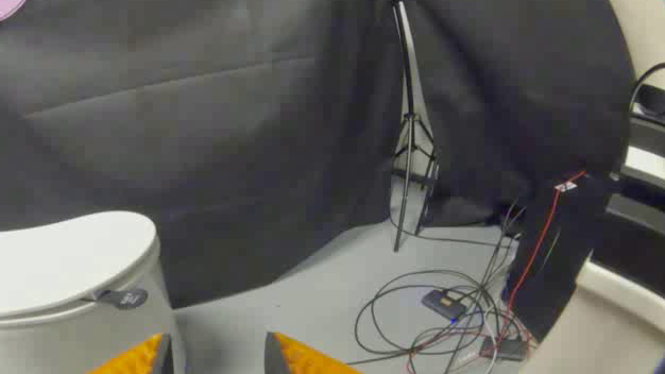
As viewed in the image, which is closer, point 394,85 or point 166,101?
point 166,101

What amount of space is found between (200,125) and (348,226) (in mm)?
579

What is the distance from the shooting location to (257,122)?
2.627ft

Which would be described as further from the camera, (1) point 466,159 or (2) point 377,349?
(1) point 466,159

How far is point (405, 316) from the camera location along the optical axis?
0.680 m

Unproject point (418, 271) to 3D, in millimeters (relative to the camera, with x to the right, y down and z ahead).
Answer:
(232, 240, 841)

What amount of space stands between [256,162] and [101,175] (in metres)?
0.390

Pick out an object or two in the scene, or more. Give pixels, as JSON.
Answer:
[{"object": "white ceramic toilet", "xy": [0, 307]}]

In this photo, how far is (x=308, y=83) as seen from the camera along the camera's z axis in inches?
32.32

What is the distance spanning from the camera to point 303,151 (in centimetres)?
88.0

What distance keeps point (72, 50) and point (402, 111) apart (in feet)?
3.006

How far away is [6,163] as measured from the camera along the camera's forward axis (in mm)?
552

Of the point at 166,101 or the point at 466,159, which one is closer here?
the point at 166,101

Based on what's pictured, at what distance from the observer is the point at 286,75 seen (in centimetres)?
79.3

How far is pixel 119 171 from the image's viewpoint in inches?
27.46

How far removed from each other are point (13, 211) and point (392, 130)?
1113mm

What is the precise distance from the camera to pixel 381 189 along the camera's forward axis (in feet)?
3.607

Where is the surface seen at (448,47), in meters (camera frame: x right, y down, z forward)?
(0.347, -0.416, 0.819)
